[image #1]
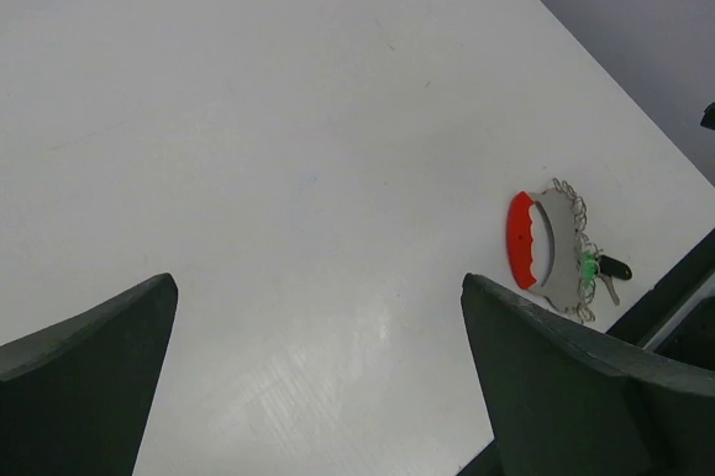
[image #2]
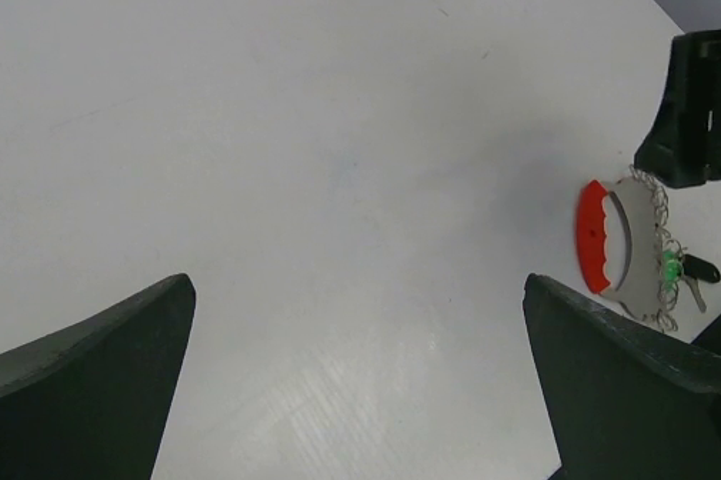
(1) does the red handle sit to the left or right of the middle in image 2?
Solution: Right
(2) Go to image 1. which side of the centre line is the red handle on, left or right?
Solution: Right
